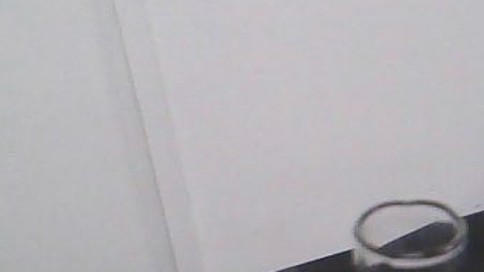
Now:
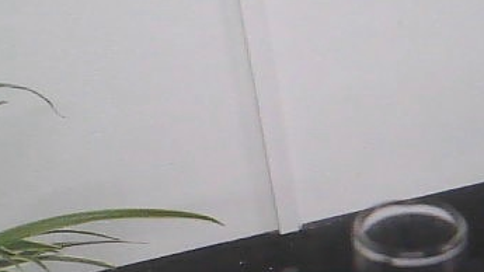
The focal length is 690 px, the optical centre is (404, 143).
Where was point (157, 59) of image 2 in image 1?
[22, 105]
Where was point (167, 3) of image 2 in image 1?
[31, 38]
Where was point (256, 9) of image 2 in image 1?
[142, 42]
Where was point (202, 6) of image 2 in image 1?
[76, 41]
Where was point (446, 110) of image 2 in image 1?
[373, 150]
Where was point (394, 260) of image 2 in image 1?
moved
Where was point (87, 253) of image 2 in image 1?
out of view
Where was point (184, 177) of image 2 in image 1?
[62, 244]
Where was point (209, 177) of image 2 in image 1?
[94, 242]
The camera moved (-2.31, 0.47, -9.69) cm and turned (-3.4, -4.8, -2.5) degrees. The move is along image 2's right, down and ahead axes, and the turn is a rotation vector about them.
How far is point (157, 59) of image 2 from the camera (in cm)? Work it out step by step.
Same point in image 1: (22, 105)
Lens distortion: small
With the camera's turn undone = (22, 105) rotated by (3.4, 4.8, 2.5) degrees = (95, 51)
Shift in x = 95 - 157 = -62 px
Pixels from centre = 95 - 404 = -309 px
Depth = (focal length * move right - pixels from centre * move ahead) / shift = (690 * (-2.31) - (-309) * (-9.69)) / (-62) = (-1593.9 - 2994.21) / (-62) = -4588.11 / (-62) = 74.0 cm
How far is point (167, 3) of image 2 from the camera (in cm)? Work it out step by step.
Same point in image 1: (31, 38)
Lens distortion: small
With the camera's turn undone = (31, 38) rotated by (3.4, 4.8, 2.5) degrees = (105, -14)
Shift in x = 105 - 167 = -62 px
Pixels from centre = 105 - 404 = -299 px
Depth = (focal length * move right - pixels from centre * move ahead) / shift = (690 * (-2.31) - (-299) * (-9.69)) / (-62) = (-1593.9 - 2897.31) / (-62) = -4491.21 / (-62) = 72.4 cm
